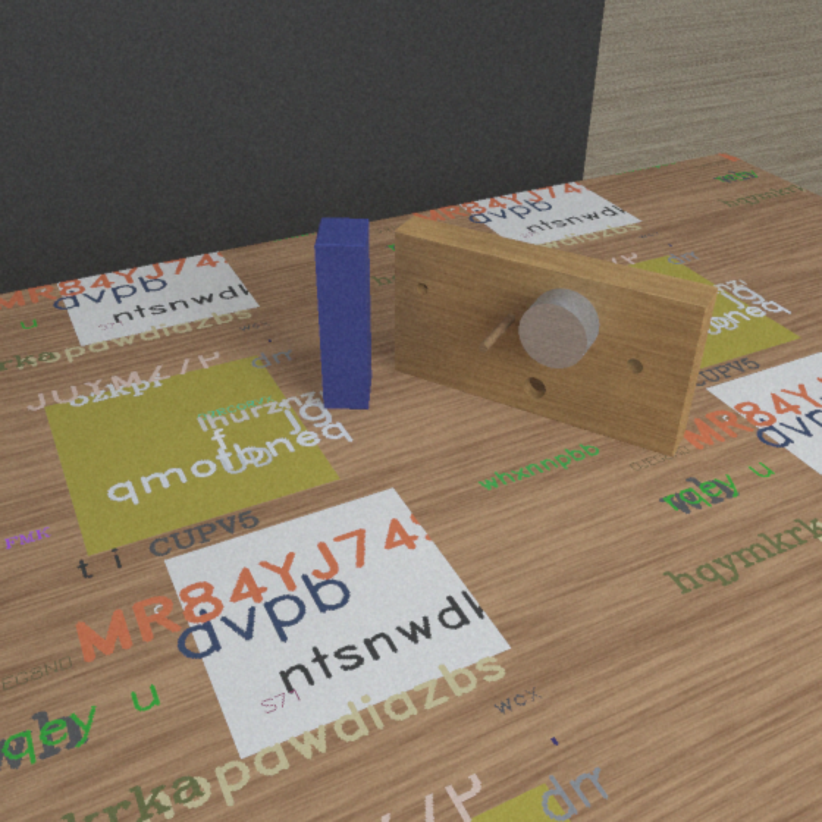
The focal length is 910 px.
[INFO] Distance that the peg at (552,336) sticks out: 2 centimeters
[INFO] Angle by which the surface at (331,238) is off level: 2°
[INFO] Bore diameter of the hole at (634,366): 1 centimeter
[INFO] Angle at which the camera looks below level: 36°
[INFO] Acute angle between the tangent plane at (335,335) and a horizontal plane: 90°
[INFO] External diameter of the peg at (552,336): 4 centimeters
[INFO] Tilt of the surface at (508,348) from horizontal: 90°
